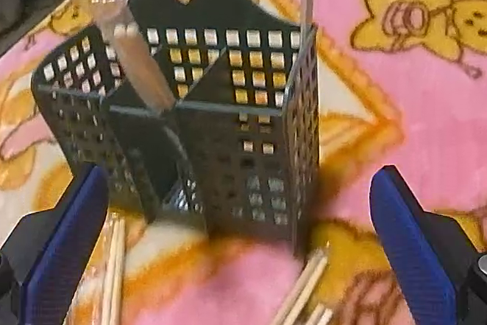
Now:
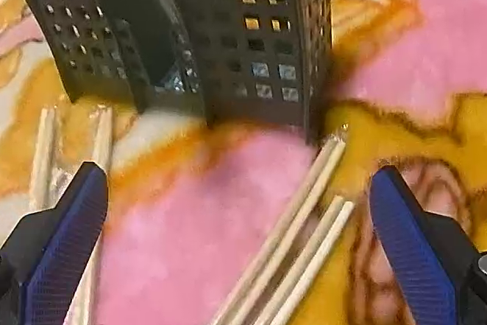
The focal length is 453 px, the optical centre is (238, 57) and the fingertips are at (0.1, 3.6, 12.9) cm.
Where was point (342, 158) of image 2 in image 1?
[324, 272]
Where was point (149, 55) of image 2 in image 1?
[156, 174]
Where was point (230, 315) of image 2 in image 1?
out of view
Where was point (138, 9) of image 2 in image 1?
[148, 140]
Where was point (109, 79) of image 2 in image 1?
[121, 193]
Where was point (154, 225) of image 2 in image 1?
out of view
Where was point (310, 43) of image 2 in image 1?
[297, 179]
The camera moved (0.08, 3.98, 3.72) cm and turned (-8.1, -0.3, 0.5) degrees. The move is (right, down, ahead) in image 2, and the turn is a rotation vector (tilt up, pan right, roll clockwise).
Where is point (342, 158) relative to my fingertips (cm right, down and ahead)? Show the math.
Same point in image 1: (324, 272)
Lens distortion: too large to triangulate
Depth by eye: about 22.3 cm
Right of the camera: about 5.3 cm
Down from the camera: about 5.1 cm
Offset = (right, down, depth) - fingertips = (5.3, 5.1, 22.3) - (0.1, 3.6, 12.9) = (5.2, 1.5, 9.4) cm
Between the fingers? no
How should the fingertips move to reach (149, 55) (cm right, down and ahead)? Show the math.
Same point in image 1: (156, 174)
Lens distortion: too large to triangulate
Depth by eye: about 25.9 cm
Right of the camera = (x - centre x) * depth / focal length = (149 - 238) * 25.9 / 453 = -5.1 cm
Down from the camera = (y - centre y) * depth / focal length = (55 - 57) * 25.9 / 453 = -0.1 cm
Offset = (right, down, depth) - fingertips = (-5.1, -0.1, 25.9) - (0.1, 3.6, 12.9) = (-5.2, -3.7, 13.0) cm
Between the fingers? no
